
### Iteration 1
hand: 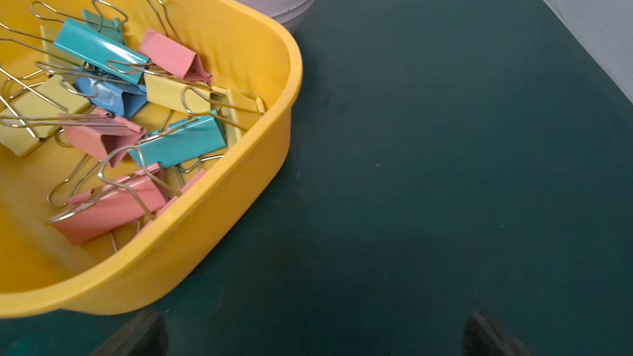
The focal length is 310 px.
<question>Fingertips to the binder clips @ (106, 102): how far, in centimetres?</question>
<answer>20.2 cm</answer>

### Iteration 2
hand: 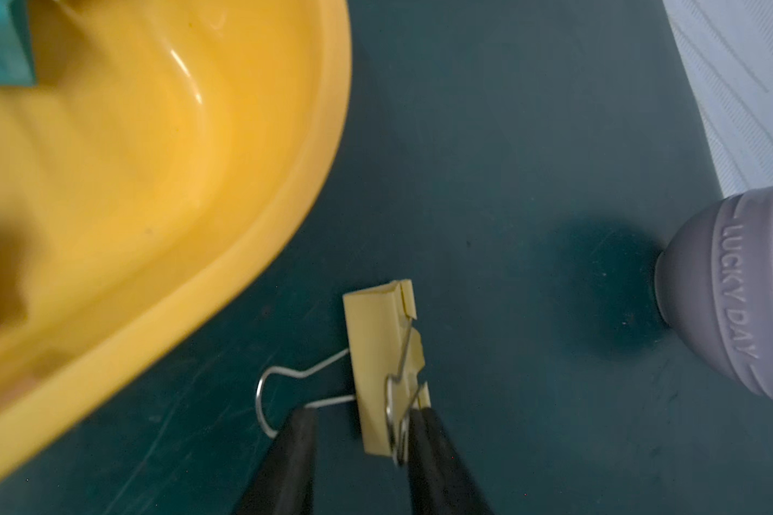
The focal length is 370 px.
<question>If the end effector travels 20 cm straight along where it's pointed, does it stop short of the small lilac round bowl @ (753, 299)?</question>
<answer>No</answer>

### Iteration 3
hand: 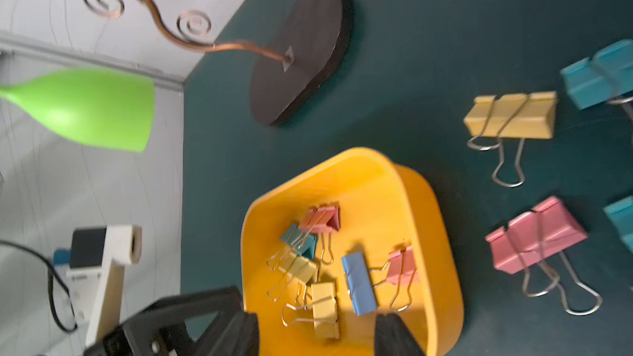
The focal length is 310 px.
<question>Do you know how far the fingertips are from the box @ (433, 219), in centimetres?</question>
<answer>17.7 cm</answer>

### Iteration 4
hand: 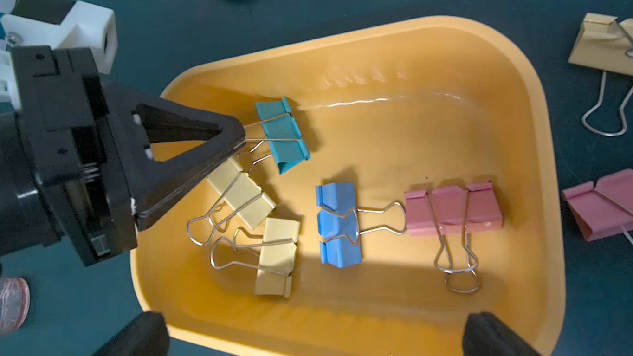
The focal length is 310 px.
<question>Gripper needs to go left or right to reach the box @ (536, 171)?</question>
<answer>Right</answer>

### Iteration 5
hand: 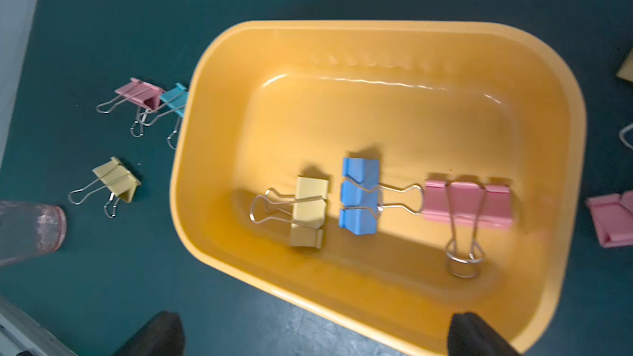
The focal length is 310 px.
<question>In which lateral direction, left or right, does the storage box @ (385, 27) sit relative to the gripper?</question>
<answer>Right</answer>

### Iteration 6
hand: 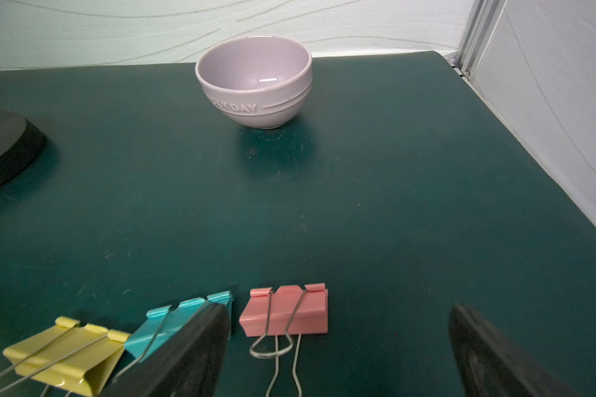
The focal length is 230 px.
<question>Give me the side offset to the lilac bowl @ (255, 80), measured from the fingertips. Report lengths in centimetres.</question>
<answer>Left: 10.1 cm</answer>
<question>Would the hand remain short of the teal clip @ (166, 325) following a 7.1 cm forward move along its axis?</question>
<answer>No</answer>
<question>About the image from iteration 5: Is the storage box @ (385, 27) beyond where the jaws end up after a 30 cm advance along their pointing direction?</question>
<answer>No</answer>
